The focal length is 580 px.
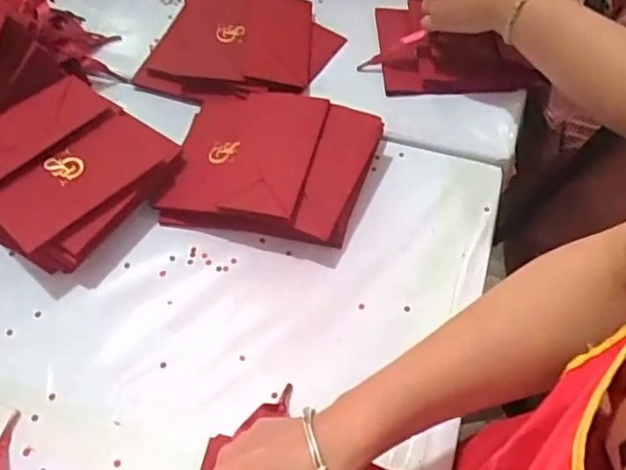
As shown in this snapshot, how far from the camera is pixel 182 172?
0.544 meters

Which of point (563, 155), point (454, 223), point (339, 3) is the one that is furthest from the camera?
point (339, 3)

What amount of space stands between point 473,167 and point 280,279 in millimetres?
224

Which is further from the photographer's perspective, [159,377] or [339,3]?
[339,3]

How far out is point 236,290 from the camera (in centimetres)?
50.1

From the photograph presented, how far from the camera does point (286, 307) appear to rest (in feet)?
1.607

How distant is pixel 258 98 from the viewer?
23.08 inches

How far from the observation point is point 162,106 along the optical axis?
63.8 cm

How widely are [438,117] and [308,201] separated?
190 millimetres

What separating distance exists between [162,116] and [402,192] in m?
0.283

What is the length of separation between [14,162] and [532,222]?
54.5 cm

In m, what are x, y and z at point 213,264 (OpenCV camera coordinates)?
(-0.088, 0.026, 0.516)

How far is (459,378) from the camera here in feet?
1.043

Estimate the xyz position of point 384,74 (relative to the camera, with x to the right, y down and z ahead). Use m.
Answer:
(0.078, -0.176, 0.638)

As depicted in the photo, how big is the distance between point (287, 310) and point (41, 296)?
211mm

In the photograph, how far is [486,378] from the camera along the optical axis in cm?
31.7

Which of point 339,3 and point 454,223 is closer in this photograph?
point 454,223

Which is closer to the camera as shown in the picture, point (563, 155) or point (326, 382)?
point (326, 382)

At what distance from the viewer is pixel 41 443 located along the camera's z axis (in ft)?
1.421

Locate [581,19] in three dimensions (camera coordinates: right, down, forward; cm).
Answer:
(22.7, -18.1, 49.2)

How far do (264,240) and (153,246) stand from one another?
0.100m

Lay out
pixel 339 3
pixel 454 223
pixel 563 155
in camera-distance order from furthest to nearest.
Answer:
pixel 339 3
pixel 563 155
pixel 454 223

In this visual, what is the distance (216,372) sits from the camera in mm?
459
